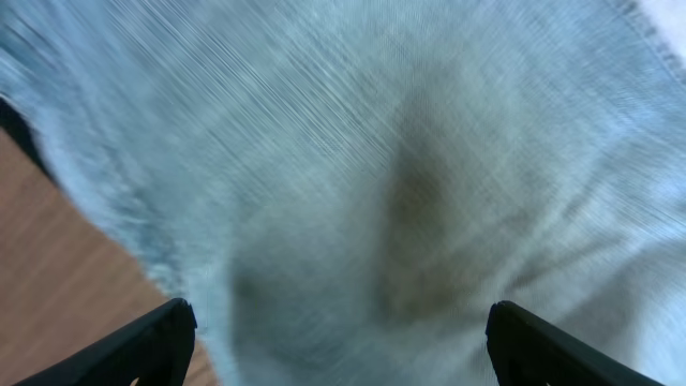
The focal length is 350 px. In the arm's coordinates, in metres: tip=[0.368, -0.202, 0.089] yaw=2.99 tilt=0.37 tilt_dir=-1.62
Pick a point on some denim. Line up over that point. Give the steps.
Denim: pixel (362, 166)
Spot straight below the gripper: (345, 264)
Error right in the picture ≈ 0.007 m
Error up in the picture ≈ 0.042 m
Picture right, in the arm's axes = (cos(yaw), sin(yaw)) = (cos(2.99), sin(2.99)) = (-0.989, 0.151)
Picture up, in the arm's axes = (-sin(yaw), cos(yaw)) = (-0.151, -0.989)
Move = error right * picture right + error up * picture up = 0.007 * (-0.989, 0.151) + 0.042 * (-0.151, -0.989) = (-0.013, -0.040) m
Goal = tip + move = (0.368, -0.202) + (-0.013, -0.040) = (0.355, -0.242) m
Length of the move = sqrt((-0.013)^2 + (-0.040)^2) = 0.042 m
Already lined up (within 0.02 m)? 0.042 >= 0.02, so no
